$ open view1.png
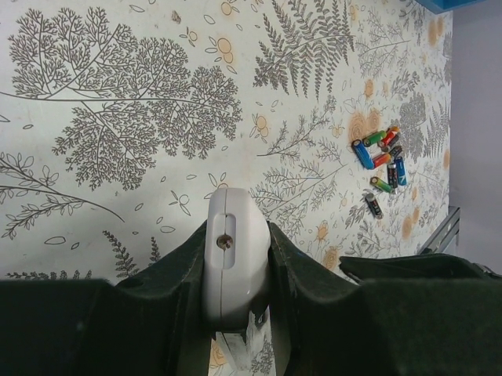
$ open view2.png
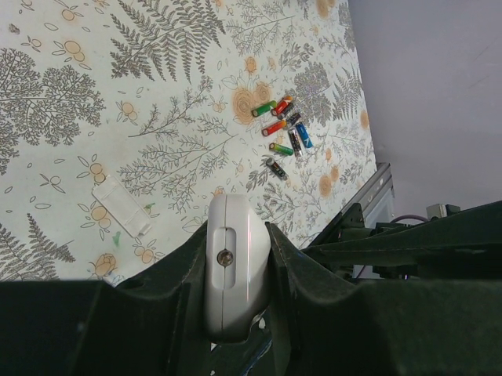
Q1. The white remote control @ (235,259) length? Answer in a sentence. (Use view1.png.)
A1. Tip to tip, the white remote control @ (235,259) measures about 4.6 cm.

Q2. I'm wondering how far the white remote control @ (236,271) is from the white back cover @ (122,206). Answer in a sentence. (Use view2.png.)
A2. Going straight from the white back cover @ (122,206) to the white remote control @ (236,271) covers 20.3 cm.

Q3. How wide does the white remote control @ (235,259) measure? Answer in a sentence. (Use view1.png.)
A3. Measured across, the white remote control @ (235,259) comes to 2.1 cm.

